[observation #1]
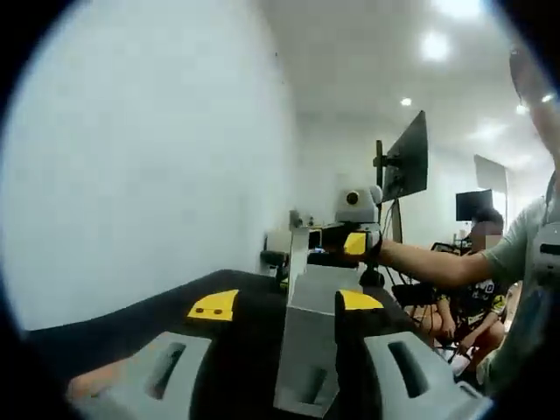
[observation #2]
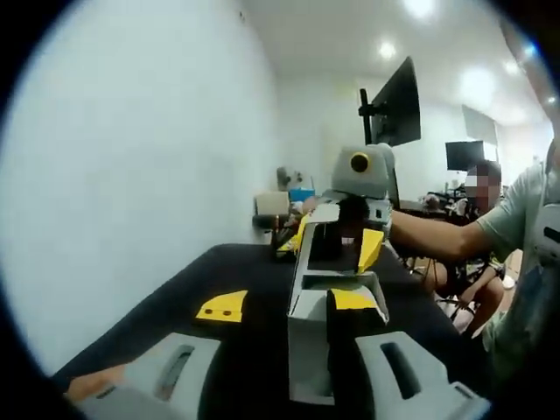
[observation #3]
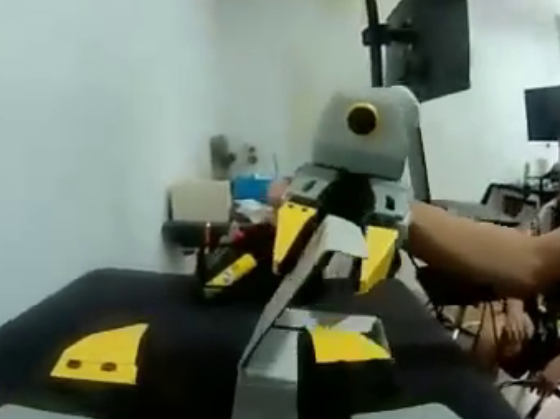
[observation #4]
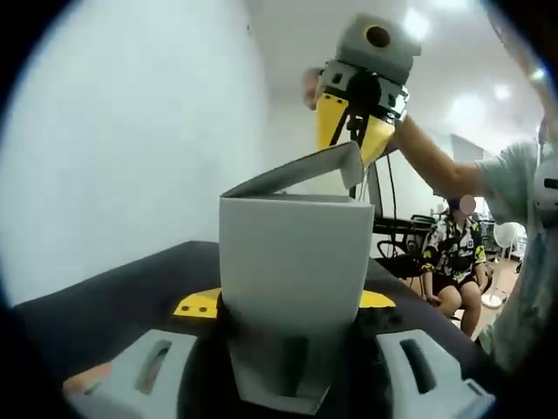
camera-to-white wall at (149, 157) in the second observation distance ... 0.37 m.
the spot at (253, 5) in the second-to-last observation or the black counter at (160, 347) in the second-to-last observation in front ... The black counter at (160, 347) in the second-to-last observation.
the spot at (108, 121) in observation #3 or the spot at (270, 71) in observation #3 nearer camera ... The spot at (108, 121) in observation #3.
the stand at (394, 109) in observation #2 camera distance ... 0.63 m.
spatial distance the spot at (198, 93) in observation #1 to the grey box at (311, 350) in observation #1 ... 0.68 m.
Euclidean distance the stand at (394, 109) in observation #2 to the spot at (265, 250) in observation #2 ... 0.82 m.
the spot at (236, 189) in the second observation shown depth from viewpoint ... 0.98 m.
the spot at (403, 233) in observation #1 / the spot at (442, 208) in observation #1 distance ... 0.85 m.
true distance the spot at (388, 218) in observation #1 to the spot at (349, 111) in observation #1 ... 1.53 m.
